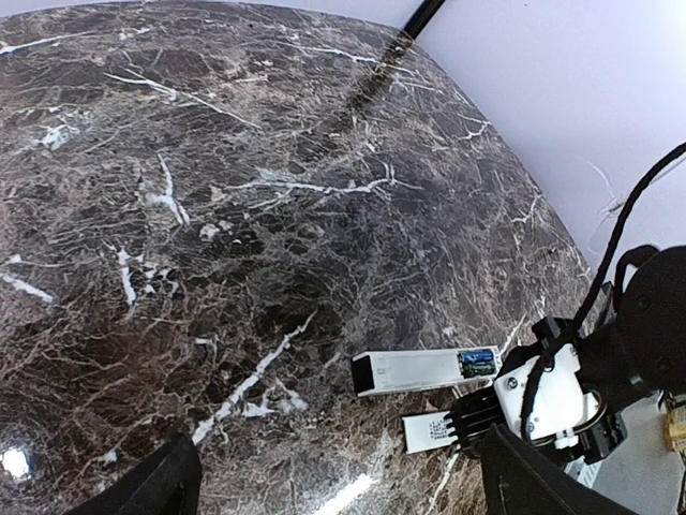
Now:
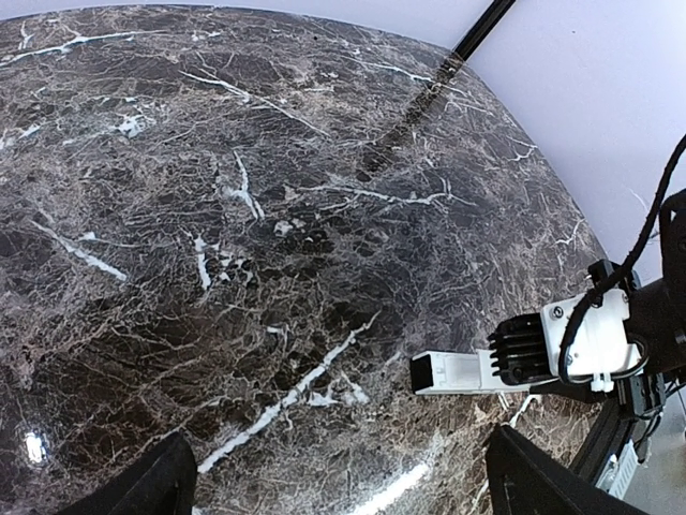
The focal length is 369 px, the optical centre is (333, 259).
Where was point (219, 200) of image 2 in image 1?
[142, 208]
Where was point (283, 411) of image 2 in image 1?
[217, 424]
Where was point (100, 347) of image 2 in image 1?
[32, 372]
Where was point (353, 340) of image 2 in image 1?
[287, 345]
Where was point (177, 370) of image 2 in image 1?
[107, 391]
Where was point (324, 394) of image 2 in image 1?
[259, 404]
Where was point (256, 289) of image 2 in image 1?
[182, 299]
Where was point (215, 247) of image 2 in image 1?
[139, 258]
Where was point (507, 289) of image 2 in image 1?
[458, 275]
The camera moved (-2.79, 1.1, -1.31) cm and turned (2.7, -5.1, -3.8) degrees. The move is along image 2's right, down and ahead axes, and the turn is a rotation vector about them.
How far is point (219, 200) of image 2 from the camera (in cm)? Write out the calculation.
In image 1: (142, 208)
Lens distortion: too large to triangulate
Depth by eye ≈ 26.8 cm
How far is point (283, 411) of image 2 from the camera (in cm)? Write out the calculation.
In image 1: (217, 424)
Lens distortion: too large to triangulate
Depth by eye ≈ 21.5 cm
